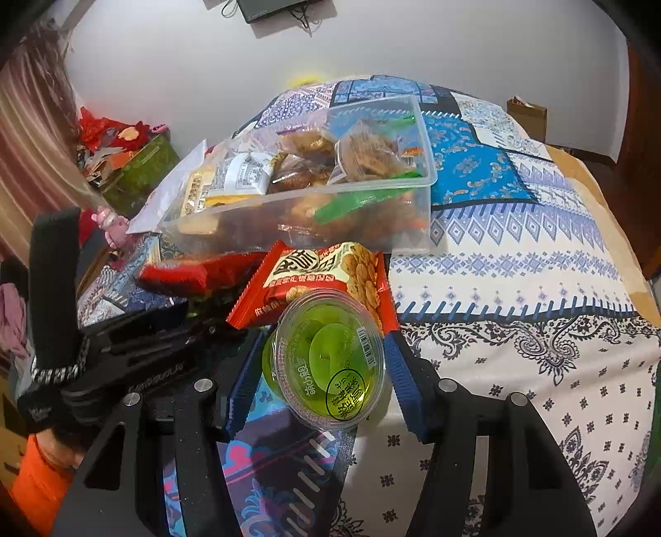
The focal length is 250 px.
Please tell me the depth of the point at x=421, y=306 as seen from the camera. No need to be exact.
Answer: About 15 cm from the camera.
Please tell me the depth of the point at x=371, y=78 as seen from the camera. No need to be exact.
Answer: About 43 cm from the camera.
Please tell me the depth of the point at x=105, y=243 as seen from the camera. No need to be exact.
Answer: About 80 cm from the camera.
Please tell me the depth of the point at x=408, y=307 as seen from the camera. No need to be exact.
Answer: About 16 cm from the camera.
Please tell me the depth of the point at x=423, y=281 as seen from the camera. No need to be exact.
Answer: About 17 cm from the camera.
